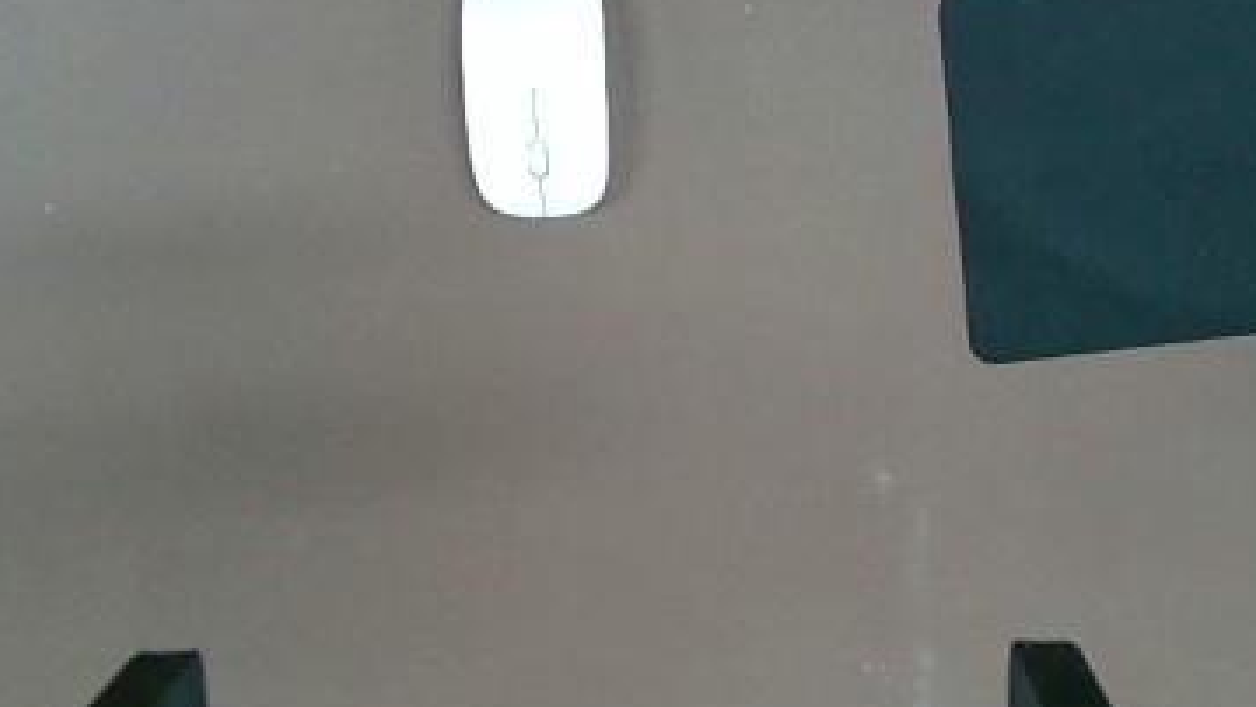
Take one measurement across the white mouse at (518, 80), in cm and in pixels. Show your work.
True size ≈ 5.8 cm
Edge pixels: (467, 80), (607, 80)
Size in the image = 607 − 467 = 140 px
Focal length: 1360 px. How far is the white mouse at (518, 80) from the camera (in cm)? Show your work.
Depth = focal length × true size ÷ size in the image = 1360 × 5.8 ÷ 140 = 56.3 cm
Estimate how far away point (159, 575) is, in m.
0.60
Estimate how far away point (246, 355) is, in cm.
58.7
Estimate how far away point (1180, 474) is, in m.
0.60
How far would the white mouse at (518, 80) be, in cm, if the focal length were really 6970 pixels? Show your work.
Depth = focal length × true size ÷ size in the image = 6970 × 5.8 ÷ 140 = 288.8 cm
